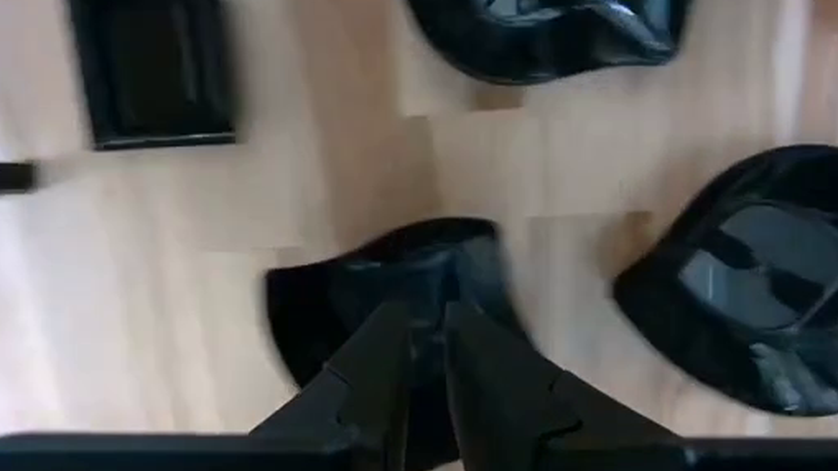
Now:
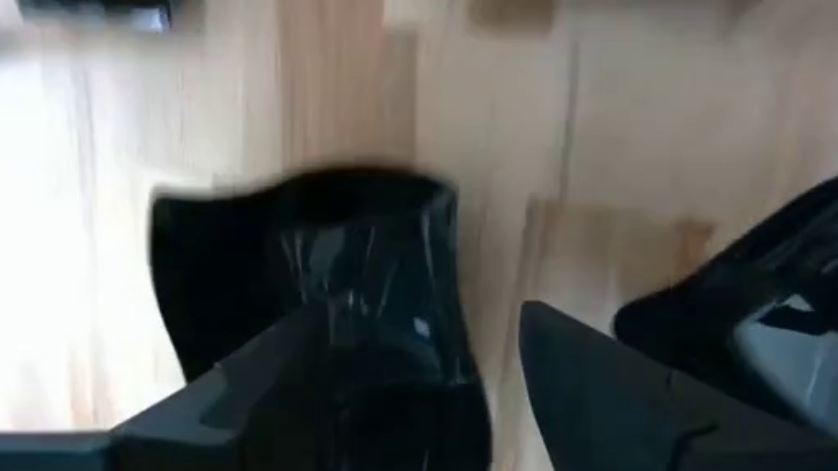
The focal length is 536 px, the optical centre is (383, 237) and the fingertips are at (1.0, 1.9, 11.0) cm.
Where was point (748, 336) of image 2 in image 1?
[687, 277]
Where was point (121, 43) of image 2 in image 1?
[174, 157]
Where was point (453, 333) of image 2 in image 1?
[510, 320]
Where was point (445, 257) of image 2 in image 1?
[497, 271]
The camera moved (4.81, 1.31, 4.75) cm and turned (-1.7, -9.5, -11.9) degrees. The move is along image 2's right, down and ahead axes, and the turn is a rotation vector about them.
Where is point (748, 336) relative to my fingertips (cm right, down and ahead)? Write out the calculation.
Same point in image 1: (687, 277)
Lens distortion: small
With the camera's turn undone = (687, 277) rotated by (1.7, 9.5, 11.9) degrees = (800, 344)
Shift in x = 800 - 748 = 52 px
Pixels from centre = 800 - 383 = 417 px
Depth = (focal length * move right - pixels from centre * move ahead) / shift = (536 * 4.81 - 417 * 4.75) / 52 = (2578.16 - 1980.75) / 52 = 597.41 / 52 = 11.5 cm
Right of the camera = (x - centre x) * depth / focal length = (748 - 383) * 11.5 / 536 = 7.8 cm
Down from the camera = (y - centre y) * depth / focal length = (336 - 237) * 11.5 / 536 = 2.1 cm
From the fingertips = (right, down, depth) - fingertips = (7.8, 2.1, 11.5) - (1.0, 1.9, 11.0) = (6.8, 0.2, 0.5) cm
Between the fingers? no
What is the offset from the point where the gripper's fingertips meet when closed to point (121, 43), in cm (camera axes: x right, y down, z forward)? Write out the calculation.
Same point in image 1: (174, 157)
Lens distortion: small
With the camera's turn undone = (174, 157) rotated by (1.7, 9.5, 11.9) degrees = (291, 114)
Shift in x = 291 - 121 = 170 px
Pixels from centre = 291 - 383 = -92 px
Depth = (focal length * move right - pixels from centre * move ahead) / shift = (536 * 4.81 - (-92) * 4.75) / 170 = (2578.16 - (-437)) / 170 = 3015.16 / 170 = 17.7 cm
Right of the camera = (x - centre x) * depth / focal length = (121 - 383) * 17.7 / 536 = -8.7 cm
Down from the camera = (y - centre y) * depth / focal length = (43 - 237) * 17.7 / 536 = -6.4 cm
From the fingertips = (right, down, depth) - fingertips = (-8.7, -6.4, 17.7) - (1.0, 1.9, 11.0) = (-9.7, -8.3, 6.7) cm
Between the fingers? no
